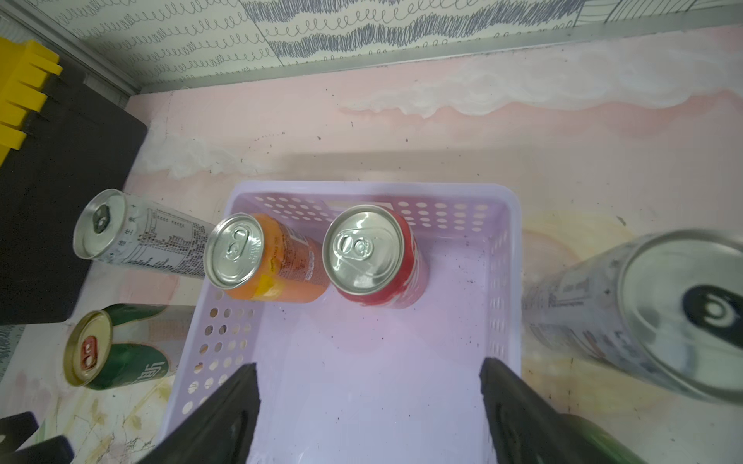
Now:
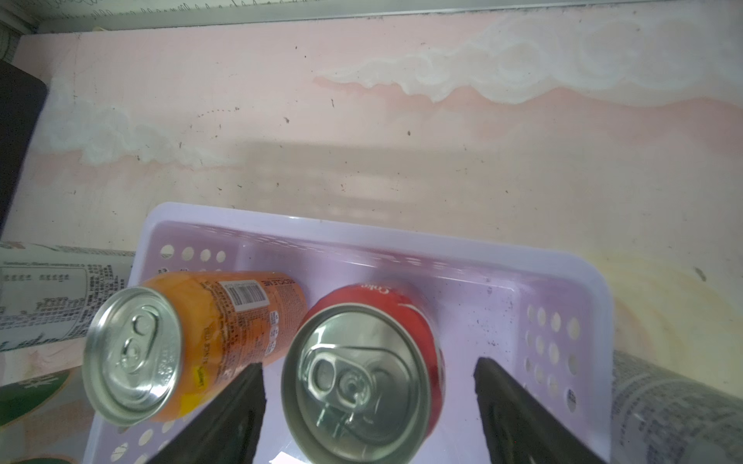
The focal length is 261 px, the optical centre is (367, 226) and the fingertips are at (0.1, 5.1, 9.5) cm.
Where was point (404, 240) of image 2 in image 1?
[395, 187]
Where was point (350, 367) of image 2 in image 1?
[360, 238]
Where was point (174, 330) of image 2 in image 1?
[258, 237]
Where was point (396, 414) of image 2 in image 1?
[385, 261]
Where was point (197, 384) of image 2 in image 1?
[269, 269]
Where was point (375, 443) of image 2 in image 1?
[374, 276]
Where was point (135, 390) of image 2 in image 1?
[233, 271]
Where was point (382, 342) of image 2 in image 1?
[379, 224]
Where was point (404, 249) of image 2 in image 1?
[395, 193]
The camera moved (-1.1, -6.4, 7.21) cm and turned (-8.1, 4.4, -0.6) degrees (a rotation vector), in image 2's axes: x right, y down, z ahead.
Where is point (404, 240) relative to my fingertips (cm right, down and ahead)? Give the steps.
Match in image 1: (395, 187)
Lens distortion: small
Corrected for the turn = (395, 187) rotated by (8.1, -4.4, 0.6) degrees = (376, 149)
Disparity in y = 149 - 240 = -91 px
Pixels from centre = 149 - 226 = -77 px
Depth = (focal length · move down - pixels from centre · move ahead) / disparity = (261 · (-6.4) - (-77) · 7.21) / (-91) = (-1670.4 - (-555.17)) / (-91) = -1115.23 / (-91) = 12.3 cm
Right of the camera = (x - centre x) · depth / focal length = (404 - 367) · 12.3 / 261 = 1.7 cm
Down from the camera = (y - centre y) · depth / focal length = (240 - 226) · 12.3 / 261 = 0.7 cm
From the fingertips = (right, down, depth) - fingertips = (1.7, 0.7, 12.3) - (0.1, 5.1, 9.5) = (1.6, -4.4, 2.8) cm
Between the fingers? no
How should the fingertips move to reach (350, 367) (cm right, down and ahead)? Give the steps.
Match in image 1: (360, 238)
Lens distortion: small
Corrected for the turn = (360, 238) rotated by (8.1, -4.4, 0.6) degrees = (340, 201)
Disparity in y = 201 - 367 = -166 px
Pixels from centre = 201 - 226 = -25 px
Depth = (focal length · move down - pixels from centre · move ahead) / disparity = (261 · (-6.4) - (-25) · 7.21) / (-166) = (-1670.4 - (-180.25)) / (-166) = -1490.15 / (-166) = 9.0 cm
Right of the camera ≈ -0.6 cm
Down from the camera ≈ 4.5 cm
From the fingertips = (right, down, depth) - fingertips = (-0.6, 4.5, 9.0) - (0.1, 5.1, 9.5) = (-0.7, -0.6, -0.5) cm
Between the fingers? yes
